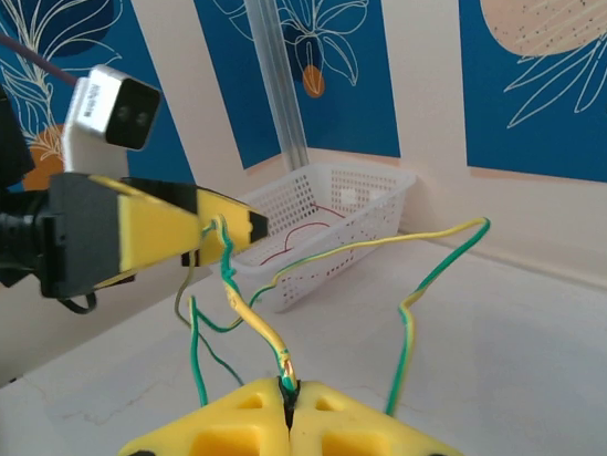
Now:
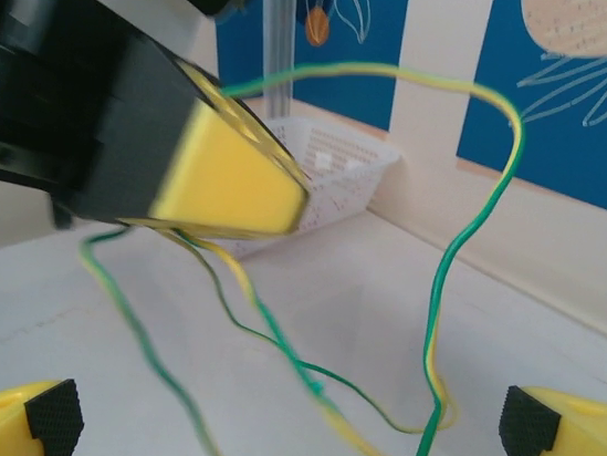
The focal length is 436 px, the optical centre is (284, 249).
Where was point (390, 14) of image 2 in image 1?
[374, 56]
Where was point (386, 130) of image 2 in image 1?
[398, 156]
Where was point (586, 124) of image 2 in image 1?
[578, 111]
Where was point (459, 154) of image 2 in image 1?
[470, 163]
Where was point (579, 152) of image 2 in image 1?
[580, 137]
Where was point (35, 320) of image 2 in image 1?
[126, 399]
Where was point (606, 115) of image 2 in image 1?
[593, 99]
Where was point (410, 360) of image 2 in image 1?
[464, 369]
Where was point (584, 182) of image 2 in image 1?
[593, 163]
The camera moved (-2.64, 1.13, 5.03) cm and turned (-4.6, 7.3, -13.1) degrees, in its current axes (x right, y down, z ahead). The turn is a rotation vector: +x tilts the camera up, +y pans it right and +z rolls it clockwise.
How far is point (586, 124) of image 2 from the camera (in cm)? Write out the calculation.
In image 1: (578, 111)
Lens distortion: small
With the camera's turn undone = (578, 111) rotated by (4.6, -7.3, 13.1) degrees = (534, 145)
Parallax in x = 534 - 586 = -52 px
Pixels from centre = 534 - 284 = 250 px
Depth = (focal length * move right - pixels from centre * move ahead) / parallax = (436 * (-2.64) - 250 * 5.03) / (-52) = (-1151.04 - 1257.5) / (-52) = -2408.54 / (-52) = 46.3 cm
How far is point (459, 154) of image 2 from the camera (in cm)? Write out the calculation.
In image 1: (470, 163)
Lens distortion: small
With the camera's turn undone = (470, 163) rotated by (4.6, -7.3, 13.1) degrees = (428, 168)
Parallax in x = 428 - 459 = -31 px
Pixels from centre = 428 - 284 = 144 px
Depth = (focal length * move right - pixels from centre * move ahead) / parallax = (436 * (-2.64) - 144 * 5.03) / (-31) = (-1151.04 - 724.32) / (-31) = -1875.36 / (-31) = 60.5 cm
